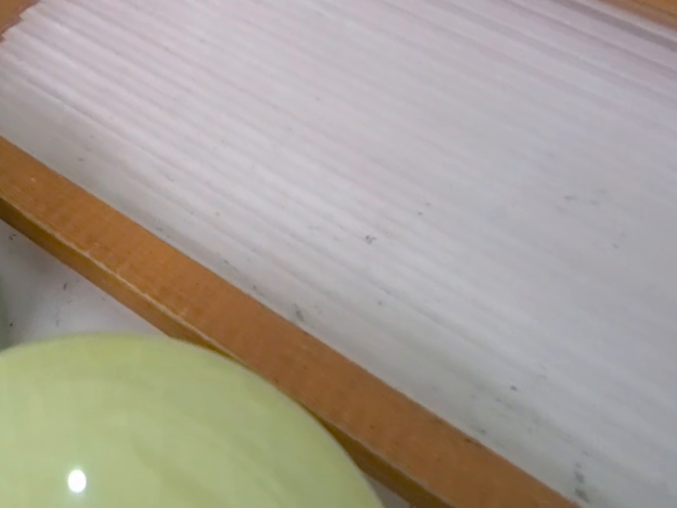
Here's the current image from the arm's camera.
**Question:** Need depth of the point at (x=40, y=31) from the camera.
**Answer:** 23 centimeters

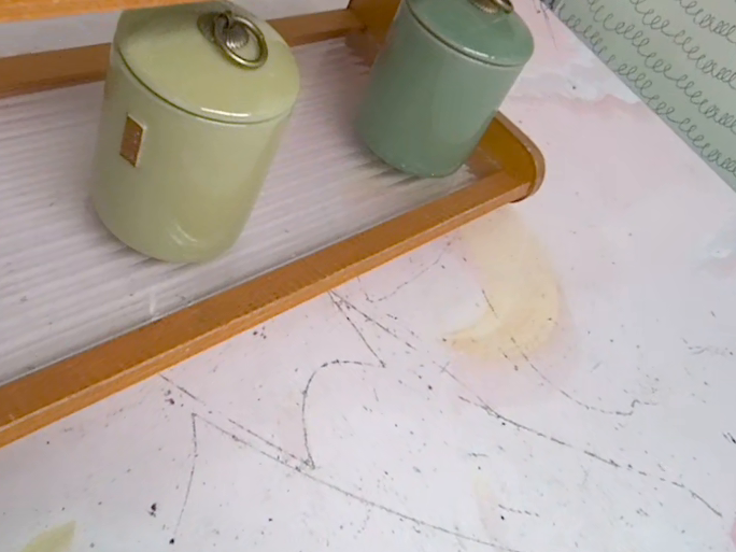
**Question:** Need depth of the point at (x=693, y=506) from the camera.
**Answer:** 40 centimeters

